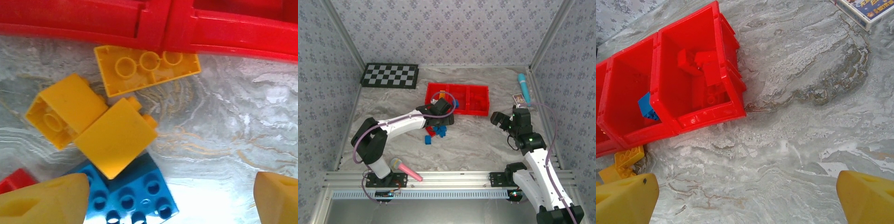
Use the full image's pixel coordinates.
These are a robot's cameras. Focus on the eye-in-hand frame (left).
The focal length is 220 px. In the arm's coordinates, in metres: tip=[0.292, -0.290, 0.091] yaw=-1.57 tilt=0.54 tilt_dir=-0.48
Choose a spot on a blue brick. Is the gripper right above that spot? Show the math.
Blue brick: at (139, 191)
Spot straight below the gripper: (147, 155)
Offset right in the image ~ -0.008 m
Offset up in the image ~ -0.018 m
Image right, in the arm's axes = (cos(yaw), sin(yaw)) = (cos(-1.57), sin(-1.57)) = (0.001, -1.000)
Image up, in the arm's axes = (-sin(yaw), cos(yaw)) = (1.000, 0.001)
Move = offset right * image right + offset up * image up = -0.008 * (0.001, -1.000) + (-0.018) * (1.000, 0.001) = (-0.018, 0.008) m
New position = tip + move = (0.292, -0.290) + (-0.018, 0.008) = (0.274, -0.282) m
Length of the move = sqrt((-0.018)**2 + 0.008**2) = 0.01970 m
Lined up (within 0.02 m)? 0.01970 < 0.02, so yes
